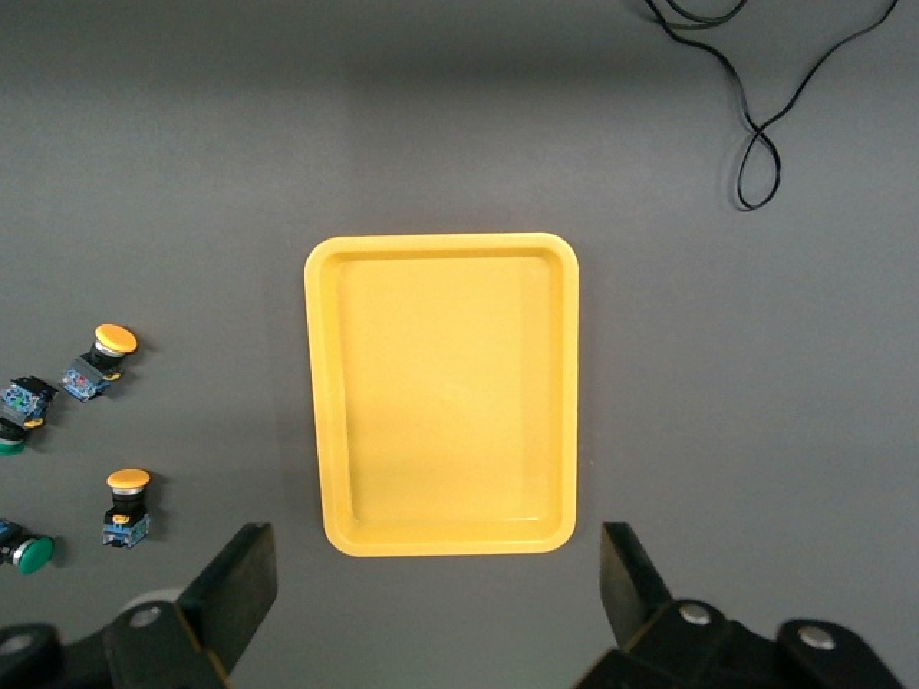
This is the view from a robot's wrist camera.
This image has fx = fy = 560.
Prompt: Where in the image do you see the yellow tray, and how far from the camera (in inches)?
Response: column 441, row 394, 23.1 inches

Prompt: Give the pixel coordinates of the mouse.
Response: Can't see any mouse.

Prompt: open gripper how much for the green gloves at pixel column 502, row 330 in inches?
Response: Can't see any green gloves.

